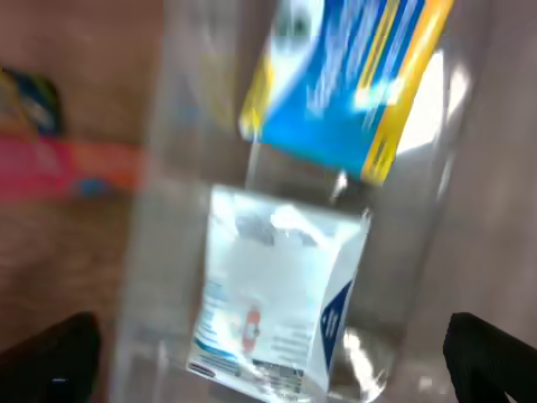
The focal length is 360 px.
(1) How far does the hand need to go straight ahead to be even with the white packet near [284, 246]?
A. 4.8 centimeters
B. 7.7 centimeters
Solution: B. 7.7 centimeters
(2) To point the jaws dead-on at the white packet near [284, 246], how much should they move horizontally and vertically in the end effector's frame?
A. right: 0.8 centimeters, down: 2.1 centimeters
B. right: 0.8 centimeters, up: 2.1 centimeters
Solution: A. right: 0.8 centimeters, down: 2.1 centimeters
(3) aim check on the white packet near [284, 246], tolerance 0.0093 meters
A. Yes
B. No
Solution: B. No
